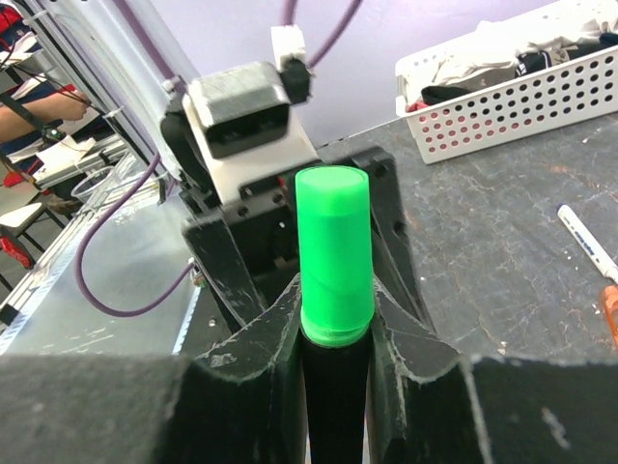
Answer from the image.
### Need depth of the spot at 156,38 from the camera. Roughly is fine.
333 mm

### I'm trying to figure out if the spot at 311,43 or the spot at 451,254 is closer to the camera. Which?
the spot at 451,254

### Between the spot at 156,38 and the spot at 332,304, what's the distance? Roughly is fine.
318 mm

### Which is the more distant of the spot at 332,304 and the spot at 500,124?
the spot at 500,124

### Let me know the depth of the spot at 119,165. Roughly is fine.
1178 mm

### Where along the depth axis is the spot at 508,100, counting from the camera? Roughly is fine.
469 mm

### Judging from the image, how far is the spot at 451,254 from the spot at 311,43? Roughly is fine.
468 mm

